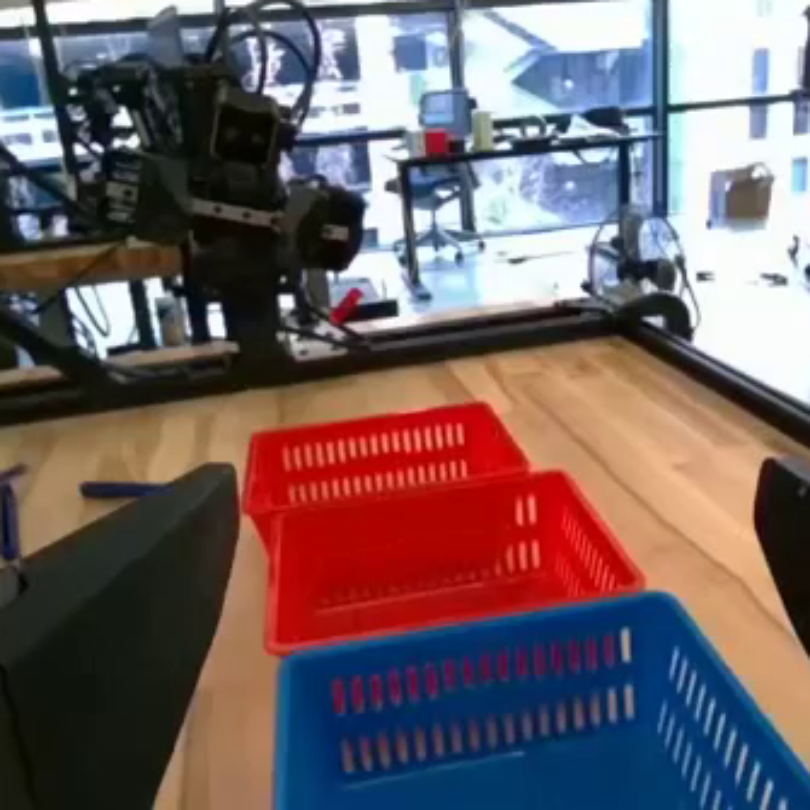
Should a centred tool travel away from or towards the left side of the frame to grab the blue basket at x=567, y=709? away from
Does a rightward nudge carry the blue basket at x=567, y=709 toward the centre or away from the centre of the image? away from the centre
